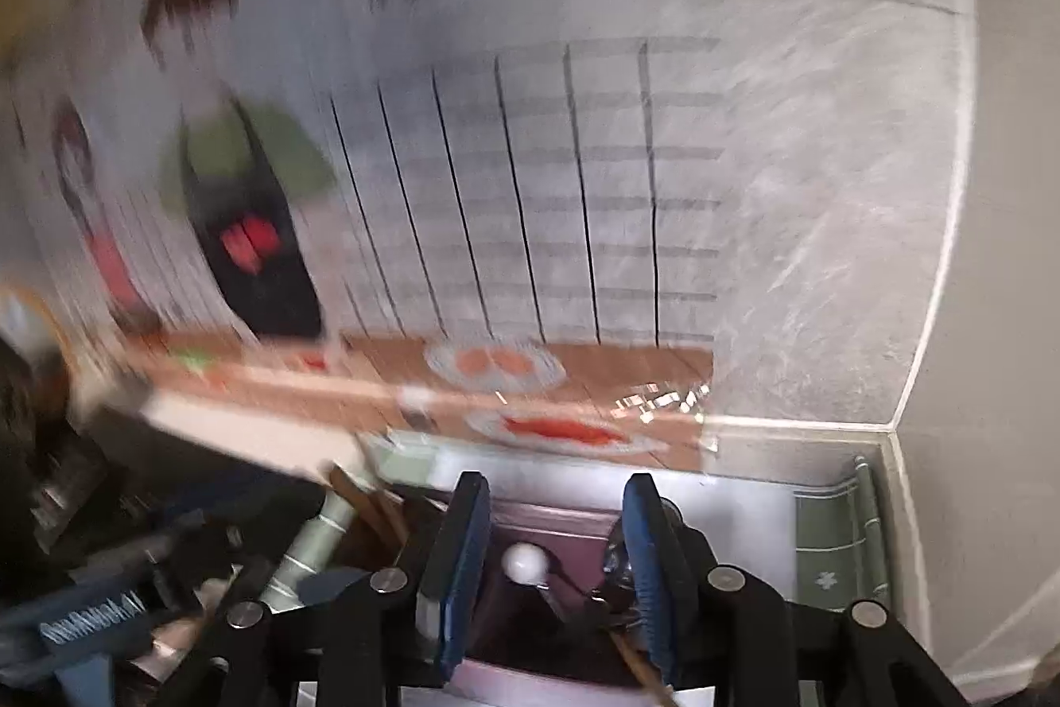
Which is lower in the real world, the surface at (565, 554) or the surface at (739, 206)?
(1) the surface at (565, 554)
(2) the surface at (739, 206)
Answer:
1
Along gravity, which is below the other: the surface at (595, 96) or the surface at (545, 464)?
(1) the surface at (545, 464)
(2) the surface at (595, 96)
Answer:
1
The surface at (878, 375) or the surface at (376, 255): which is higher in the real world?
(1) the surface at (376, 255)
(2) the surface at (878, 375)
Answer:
1
